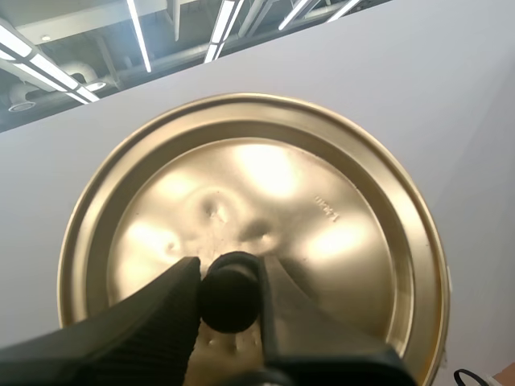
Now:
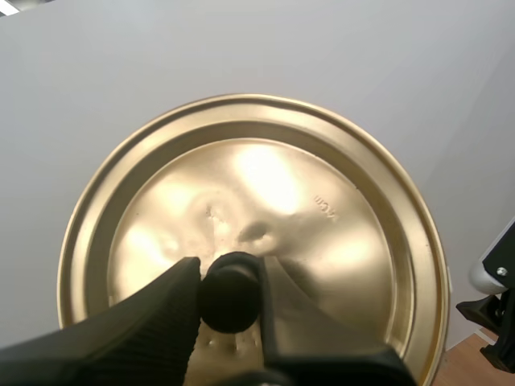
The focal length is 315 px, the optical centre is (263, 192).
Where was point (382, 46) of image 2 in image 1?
[374, 107]
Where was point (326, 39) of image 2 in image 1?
[325, 103]
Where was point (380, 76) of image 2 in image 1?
[373, 131]
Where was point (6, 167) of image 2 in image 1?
[69, 205]
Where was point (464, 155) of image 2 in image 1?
[455, 198]
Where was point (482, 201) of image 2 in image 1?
[476, 240]
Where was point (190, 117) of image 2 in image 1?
moved
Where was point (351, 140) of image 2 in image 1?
moved
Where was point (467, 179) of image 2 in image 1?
[460, 220]
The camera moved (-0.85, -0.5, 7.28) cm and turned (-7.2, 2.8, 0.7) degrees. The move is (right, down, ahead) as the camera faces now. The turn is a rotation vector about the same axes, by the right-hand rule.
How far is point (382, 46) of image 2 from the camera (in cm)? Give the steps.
In image 1: (374, 107)
Lens distortion: small
Corrected for the turn = (374, 107) rotated by (7.2, -2.8, -0.7) degrees = (360, 63)
Shift in x = 360 − 382 = -22 px
Pixels from centre = 360 − 263 = 97 px
Depth = (focal length × move right − pixels from centre × move ahead) ÷ shift = (315 × (-0.85) − 97 × 7.28) ÷ (-22) = (-267.75 − 706.16) ÷ (-22) = -973.91 ÷ (-22) = 44.3 cm
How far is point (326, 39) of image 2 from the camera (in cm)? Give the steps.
In image 1: (325, 103)
Lens distortion: small
Corrected for the turn = (325, 103) rotated by (7.2, -2.8, -0.7) degrees = (310, 59)
Shift in y = 59 − 39 = 20 px
Pixels from centre = 59 − 192 = -133 px
Depth = (focal length × move down − pixels from centre × move ahead) ÷ shift = (315 × (-0.5) − (-133) × 7.28) ÷ 20 = (-157.5 − (-968.24)) ÷ 20 = 810.74 ÷ 20 = 40.5 cm
